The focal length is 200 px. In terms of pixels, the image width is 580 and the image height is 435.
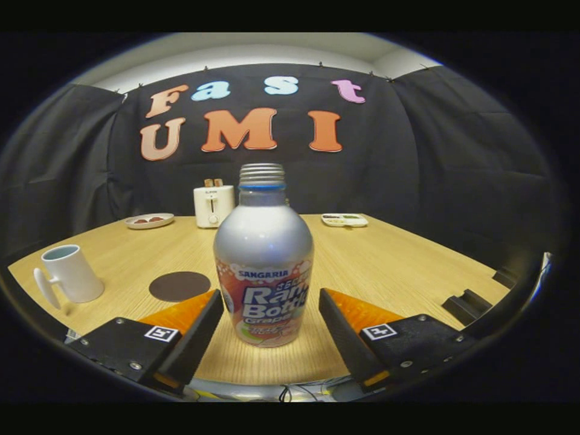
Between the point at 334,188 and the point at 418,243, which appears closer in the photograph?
the point at 418,243

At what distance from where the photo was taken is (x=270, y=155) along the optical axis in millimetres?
866

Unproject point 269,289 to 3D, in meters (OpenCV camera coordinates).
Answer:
(-0.012, 0.051, 0.114)

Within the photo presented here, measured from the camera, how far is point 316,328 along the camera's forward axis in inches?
6.80

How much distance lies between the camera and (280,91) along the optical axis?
79.5 centimetres

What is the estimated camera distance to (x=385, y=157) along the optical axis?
0.880m

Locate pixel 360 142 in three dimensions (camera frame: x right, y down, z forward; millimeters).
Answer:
(372, -432, 877)

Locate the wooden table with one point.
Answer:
(405,266)

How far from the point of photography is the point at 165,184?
2.766 ft

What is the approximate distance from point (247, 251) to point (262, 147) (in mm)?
855

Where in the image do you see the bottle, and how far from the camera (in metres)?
(263, 260), 0.107 metres

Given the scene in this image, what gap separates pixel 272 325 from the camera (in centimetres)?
12.7

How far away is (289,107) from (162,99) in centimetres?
74.4

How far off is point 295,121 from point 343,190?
0.451 metres

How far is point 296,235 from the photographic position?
0.118 m

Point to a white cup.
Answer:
(71, 273)

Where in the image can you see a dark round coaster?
[179,286]

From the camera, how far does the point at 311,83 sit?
791 millimetres

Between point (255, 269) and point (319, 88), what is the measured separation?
1.092 m

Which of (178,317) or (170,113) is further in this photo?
(170,113)

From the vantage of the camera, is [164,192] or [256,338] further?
[164,192]

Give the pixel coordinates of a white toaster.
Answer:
(213, 205)
